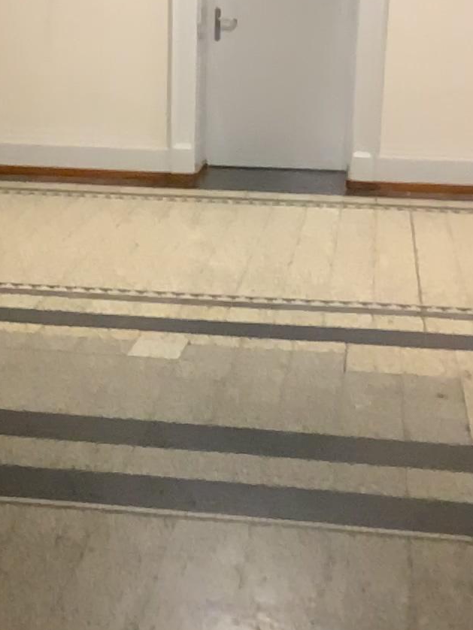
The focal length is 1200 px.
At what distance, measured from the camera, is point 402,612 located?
108 inches

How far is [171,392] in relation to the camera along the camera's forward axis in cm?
407

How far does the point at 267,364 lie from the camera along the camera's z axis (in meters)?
4.36

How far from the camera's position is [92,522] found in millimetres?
3118

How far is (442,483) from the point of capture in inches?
135

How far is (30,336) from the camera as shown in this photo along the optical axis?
180 inches

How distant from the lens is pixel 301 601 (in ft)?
9.08
